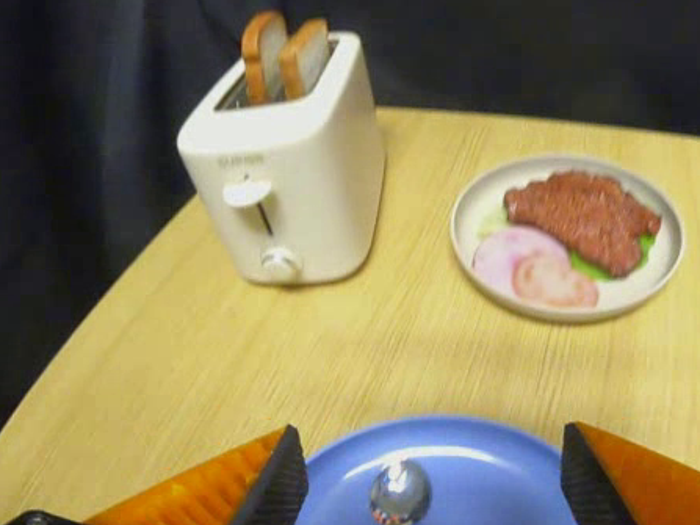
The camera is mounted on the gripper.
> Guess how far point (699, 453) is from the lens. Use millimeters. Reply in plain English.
From the lens, point (699, 453) is about 253 mm away.
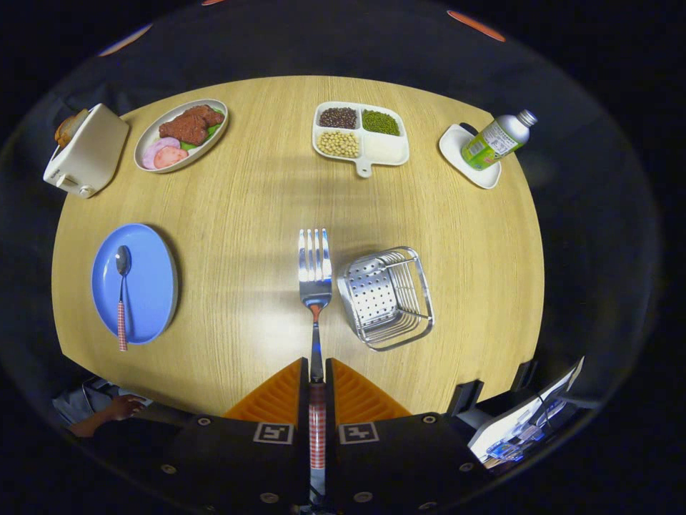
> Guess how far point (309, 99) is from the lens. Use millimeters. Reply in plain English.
From the lens, point (309, 99) is about 347 mm away.
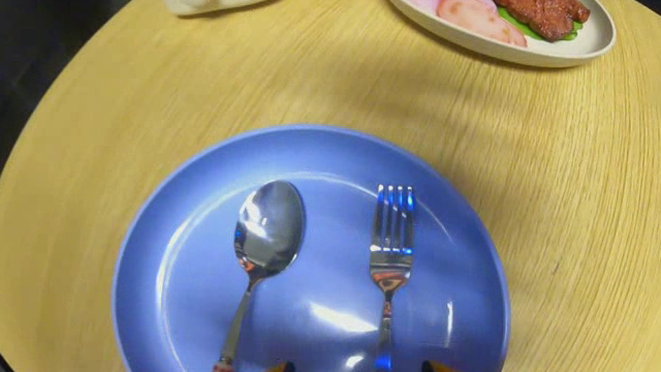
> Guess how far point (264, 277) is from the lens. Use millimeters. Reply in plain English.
From the lens, point (264, 277) is about 178 mm away.
